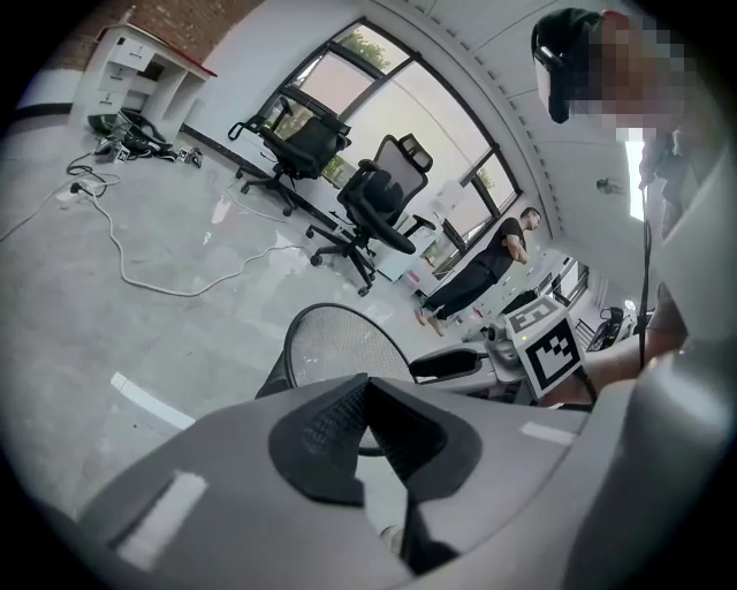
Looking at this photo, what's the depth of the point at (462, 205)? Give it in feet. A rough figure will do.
About 8 feet.
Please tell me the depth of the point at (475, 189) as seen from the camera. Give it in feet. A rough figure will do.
About 7 feet.
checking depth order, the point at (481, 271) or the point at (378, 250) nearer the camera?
The point at (481, 271).
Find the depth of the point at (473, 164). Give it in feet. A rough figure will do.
About 7 feet.
